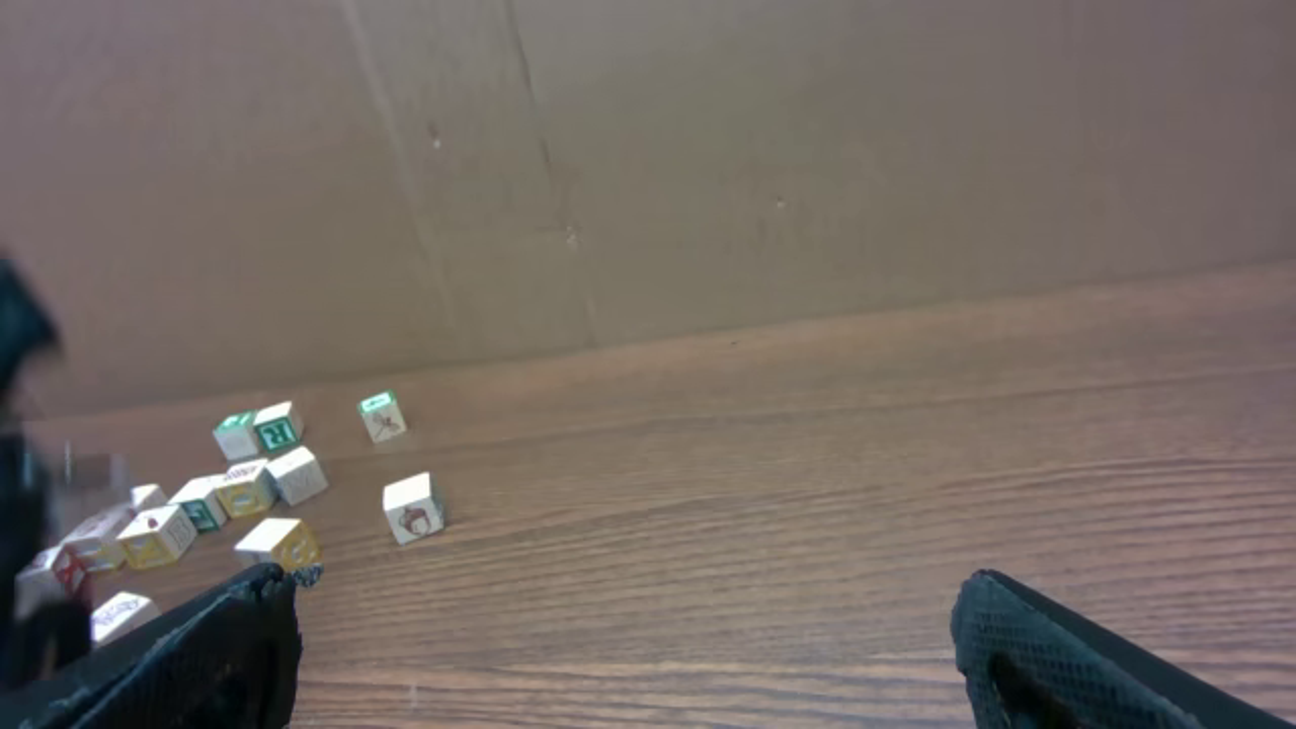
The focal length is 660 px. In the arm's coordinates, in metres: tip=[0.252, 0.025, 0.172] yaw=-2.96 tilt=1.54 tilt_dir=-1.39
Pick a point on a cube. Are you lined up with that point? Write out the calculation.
Cube: at (412, 503)
Where the gripper would land if lowered vertically: below the image
Gap right in the image ~ -0.181 m
Gap up in the image ~ 0.263 m
Image right, in the arm's axes = (cos(yaw), sin(yaw)) = (cos(-2.96), sin(-2.96)) = (-0.984, -0.181)
Image up, in the arm's axes = (-sin(yaw), cos(yaw)) = (0.181, -0.984)
Move = gap right * image right + gap up * image up = -0.181 * (-0.984, -0.181) + 0.263 * (0.181, -0.984) = (0.226, -0.226) m
Goal = tip + move = (0.252, 0.025) + (0.226, -0.226) = (0.478, -0.201) m
Length of the move = sqrt(0.226**2 + (-0.226)**2) = 0.320 m
Lined up (within 0.02 m)? 0.320 >= 0.02, so no
